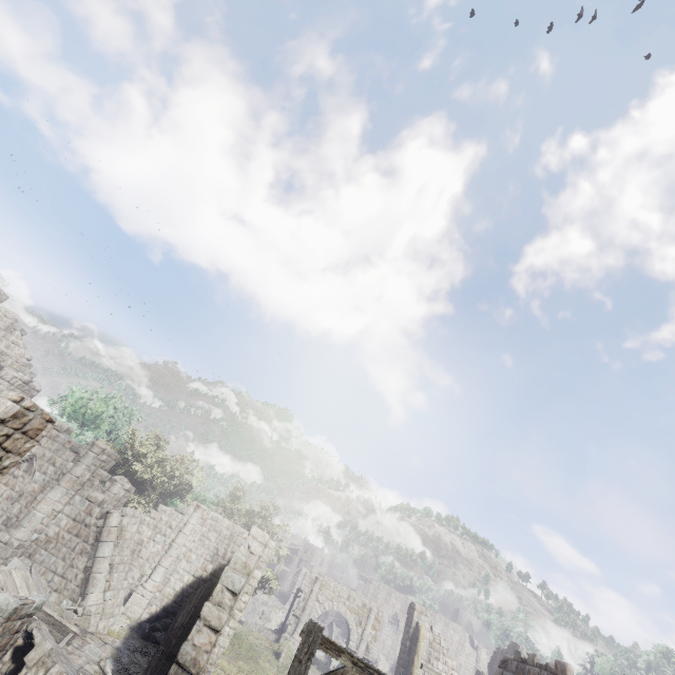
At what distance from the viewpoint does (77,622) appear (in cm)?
1405

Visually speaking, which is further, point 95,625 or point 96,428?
point 96,428

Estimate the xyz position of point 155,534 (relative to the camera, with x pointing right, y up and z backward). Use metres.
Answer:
(-11.18, -12.08, -20.73)

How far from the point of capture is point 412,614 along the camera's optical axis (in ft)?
80.1

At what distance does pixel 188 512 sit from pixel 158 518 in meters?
1.78

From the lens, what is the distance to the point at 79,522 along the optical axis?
16422mm

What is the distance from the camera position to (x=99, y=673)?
1161 centimetres

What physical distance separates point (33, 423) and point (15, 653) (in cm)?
764

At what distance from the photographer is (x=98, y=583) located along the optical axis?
15.0m

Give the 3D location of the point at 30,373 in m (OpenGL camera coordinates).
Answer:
(-22.50, -2.66, -24.70)

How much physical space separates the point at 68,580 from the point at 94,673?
5.40m

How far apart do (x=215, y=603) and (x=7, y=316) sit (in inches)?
1155

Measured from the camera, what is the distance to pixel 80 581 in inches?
602

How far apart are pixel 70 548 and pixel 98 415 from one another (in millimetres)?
20988

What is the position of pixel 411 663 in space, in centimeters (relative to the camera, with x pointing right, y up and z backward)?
(490, -2150, -2223)

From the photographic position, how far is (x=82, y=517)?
651 inches

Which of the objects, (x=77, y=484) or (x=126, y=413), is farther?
(x=126, y=413)

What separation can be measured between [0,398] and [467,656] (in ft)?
243

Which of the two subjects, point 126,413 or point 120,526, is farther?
point 126,413

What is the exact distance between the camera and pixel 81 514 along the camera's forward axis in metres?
16.6

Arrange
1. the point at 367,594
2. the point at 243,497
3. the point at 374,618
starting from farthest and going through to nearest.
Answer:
1. the point at 367,594
2. the point at 374,618
3. the point at 243,497

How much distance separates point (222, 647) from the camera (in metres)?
14.7

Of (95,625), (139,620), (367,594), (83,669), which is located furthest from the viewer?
(367,594)
